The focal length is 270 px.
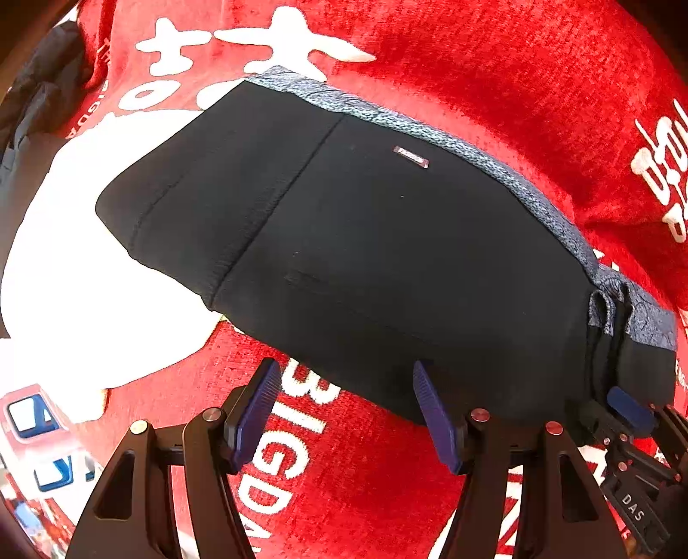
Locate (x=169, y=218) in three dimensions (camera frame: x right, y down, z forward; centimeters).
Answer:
(-9.4, -3.8, 11.2)

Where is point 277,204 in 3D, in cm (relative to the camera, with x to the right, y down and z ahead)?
(-3.7, -4.6, 13.2)

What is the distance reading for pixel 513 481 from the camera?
0.138m

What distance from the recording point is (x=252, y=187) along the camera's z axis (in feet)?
0.424

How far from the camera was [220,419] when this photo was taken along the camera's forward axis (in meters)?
0.069

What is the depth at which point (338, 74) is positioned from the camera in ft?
0.652

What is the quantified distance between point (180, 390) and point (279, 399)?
0.221ft

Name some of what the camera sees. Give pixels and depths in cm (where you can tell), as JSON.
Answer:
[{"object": "dark garment", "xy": [38, 99]}, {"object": "small label", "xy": [410, 157], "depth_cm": 14.5}, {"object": "pants", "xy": [365, 241], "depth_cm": 13.6}, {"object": "red cloth", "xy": [494, 77]}]

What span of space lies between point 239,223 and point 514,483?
0.894 ft

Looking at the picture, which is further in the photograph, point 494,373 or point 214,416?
point 494,373

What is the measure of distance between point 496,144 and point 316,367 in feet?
0.839

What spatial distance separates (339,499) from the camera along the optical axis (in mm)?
131

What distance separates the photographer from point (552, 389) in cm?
13.9

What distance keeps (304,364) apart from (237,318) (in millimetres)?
42

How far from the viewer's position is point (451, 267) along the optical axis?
142mm

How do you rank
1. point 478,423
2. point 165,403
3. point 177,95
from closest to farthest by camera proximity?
1. point 478,423
2. point 165,403
3. point 177,95

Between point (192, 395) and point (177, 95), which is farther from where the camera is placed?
point (177, 95)

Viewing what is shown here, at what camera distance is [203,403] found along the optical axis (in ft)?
0.442
